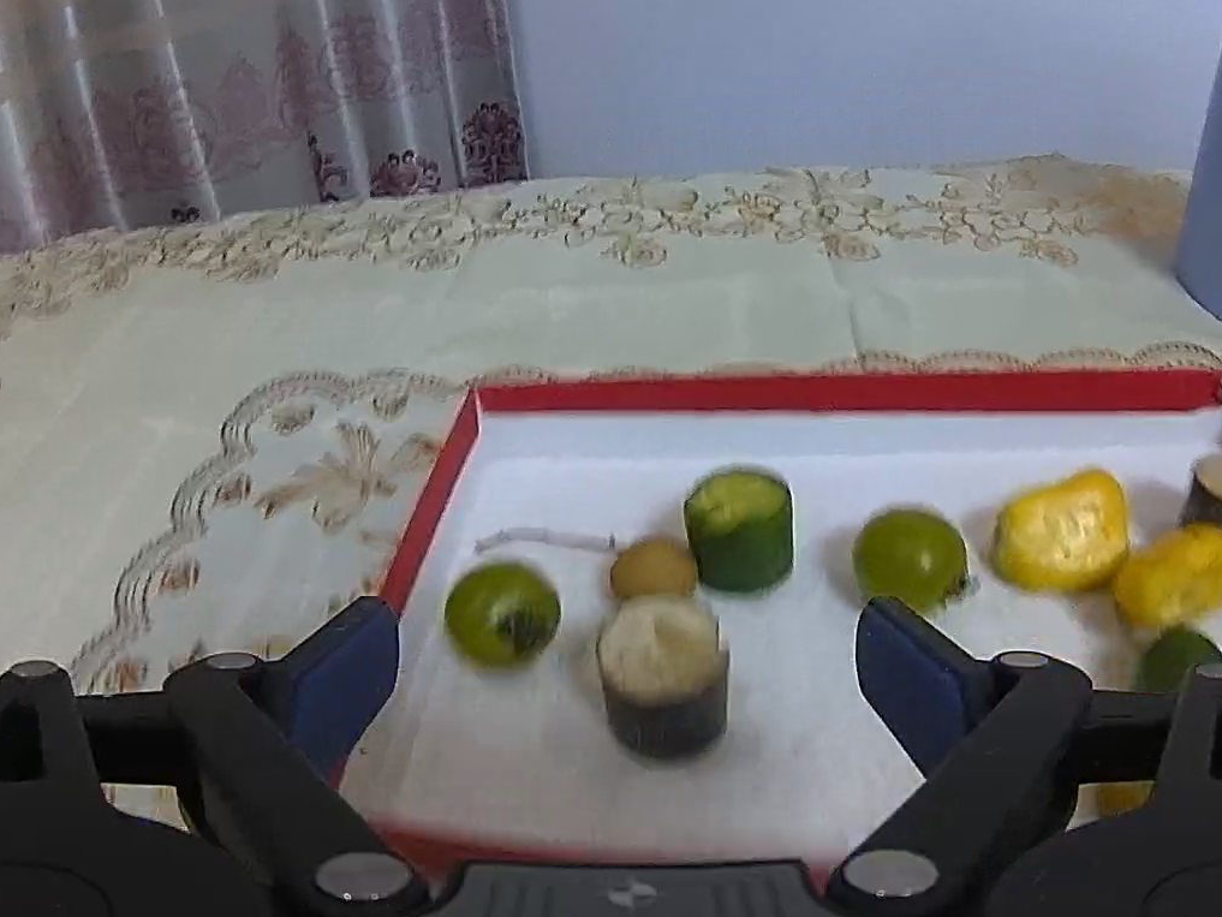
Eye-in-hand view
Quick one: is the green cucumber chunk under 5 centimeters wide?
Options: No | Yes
Yes
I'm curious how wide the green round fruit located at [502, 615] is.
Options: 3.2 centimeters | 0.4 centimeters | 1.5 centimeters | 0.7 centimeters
3.2 centimeters
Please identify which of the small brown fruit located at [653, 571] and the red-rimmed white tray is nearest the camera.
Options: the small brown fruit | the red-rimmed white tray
the small brown fruit
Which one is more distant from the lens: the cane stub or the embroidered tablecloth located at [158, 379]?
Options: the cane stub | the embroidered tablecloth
the embroidered tablecloth
